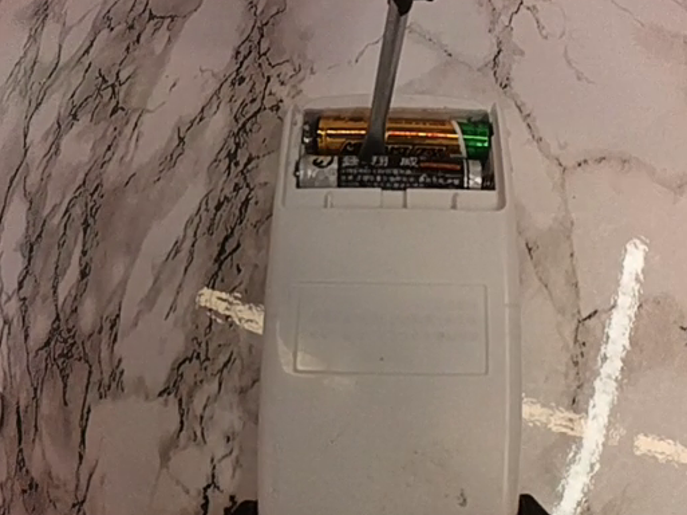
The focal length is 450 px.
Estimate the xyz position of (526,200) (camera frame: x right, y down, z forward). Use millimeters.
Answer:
(47, -15, 109)

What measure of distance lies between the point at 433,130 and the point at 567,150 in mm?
41

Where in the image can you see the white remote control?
(393, 398)

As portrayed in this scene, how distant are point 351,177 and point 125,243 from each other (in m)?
0.068

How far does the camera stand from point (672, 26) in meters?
0.120

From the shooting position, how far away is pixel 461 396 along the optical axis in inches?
3.18

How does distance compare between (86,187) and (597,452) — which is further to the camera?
(86,187)

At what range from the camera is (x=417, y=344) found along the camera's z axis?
3.35 inches

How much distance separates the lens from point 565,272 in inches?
4.05

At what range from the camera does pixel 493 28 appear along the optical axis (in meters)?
0.124

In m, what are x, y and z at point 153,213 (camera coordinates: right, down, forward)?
(-0.054, -0.013, 0.120)

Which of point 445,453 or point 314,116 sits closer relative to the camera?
point 445,453

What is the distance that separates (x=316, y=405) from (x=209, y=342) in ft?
0.127

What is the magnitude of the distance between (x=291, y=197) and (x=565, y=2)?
0.117 meters

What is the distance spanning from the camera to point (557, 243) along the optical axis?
0.344 feet

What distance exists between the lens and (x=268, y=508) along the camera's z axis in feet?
0.261

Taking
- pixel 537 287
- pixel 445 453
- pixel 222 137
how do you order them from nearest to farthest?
1. pixel 445 453
2. pixel 537 287
3. pixel 222 137

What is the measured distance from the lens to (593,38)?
121mm
